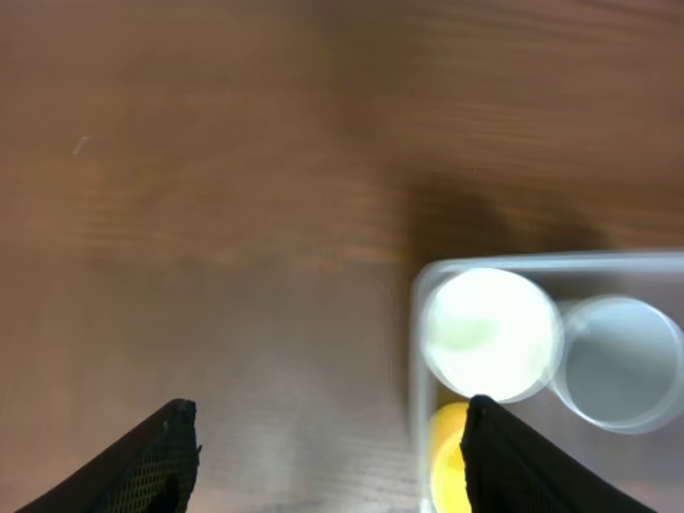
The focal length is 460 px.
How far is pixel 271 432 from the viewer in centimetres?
36.4

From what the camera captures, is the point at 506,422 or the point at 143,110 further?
the point at 143,110

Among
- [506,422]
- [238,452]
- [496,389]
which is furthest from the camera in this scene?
[238,452]

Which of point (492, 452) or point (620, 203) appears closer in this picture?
point (492, 452)

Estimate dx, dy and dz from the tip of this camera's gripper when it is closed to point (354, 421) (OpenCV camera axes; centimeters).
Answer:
(1.5, 9.6, 27.0)

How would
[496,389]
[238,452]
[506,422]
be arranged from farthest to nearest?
[238,452] → [496,389] → [506,422]

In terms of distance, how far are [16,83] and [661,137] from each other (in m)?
0.53

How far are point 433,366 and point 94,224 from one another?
11.32 inches

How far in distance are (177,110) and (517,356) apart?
12.33 inches

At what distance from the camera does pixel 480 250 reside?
370 millimetres

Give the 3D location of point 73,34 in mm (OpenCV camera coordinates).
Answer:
(-225, -185, 374)

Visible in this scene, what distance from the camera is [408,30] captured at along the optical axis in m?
0.38

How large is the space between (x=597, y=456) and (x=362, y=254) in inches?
9.45

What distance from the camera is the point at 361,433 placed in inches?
14.34

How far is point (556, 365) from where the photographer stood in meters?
0.29

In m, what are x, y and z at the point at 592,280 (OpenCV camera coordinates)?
(0.195, 0.018, 0.369)

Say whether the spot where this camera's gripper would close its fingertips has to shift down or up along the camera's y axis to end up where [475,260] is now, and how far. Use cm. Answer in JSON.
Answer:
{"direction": "up", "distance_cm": 3.1}

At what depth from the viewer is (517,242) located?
0.37 m

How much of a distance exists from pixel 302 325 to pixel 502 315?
0.15 meters

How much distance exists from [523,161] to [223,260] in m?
0.25

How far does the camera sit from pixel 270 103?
37.3 cm

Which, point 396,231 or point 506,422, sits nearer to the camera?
point 506,422

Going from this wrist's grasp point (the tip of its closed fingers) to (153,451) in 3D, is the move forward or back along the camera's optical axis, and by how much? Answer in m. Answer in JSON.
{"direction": "back", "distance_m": 0.023}

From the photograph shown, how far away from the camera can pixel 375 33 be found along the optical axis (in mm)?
375

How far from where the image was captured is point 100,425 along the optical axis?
1.190 ft

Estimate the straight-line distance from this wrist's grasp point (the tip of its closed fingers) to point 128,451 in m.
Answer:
0.04

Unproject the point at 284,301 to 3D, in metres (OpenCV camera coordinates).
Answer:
(-0.046, 0.036, 0.368)
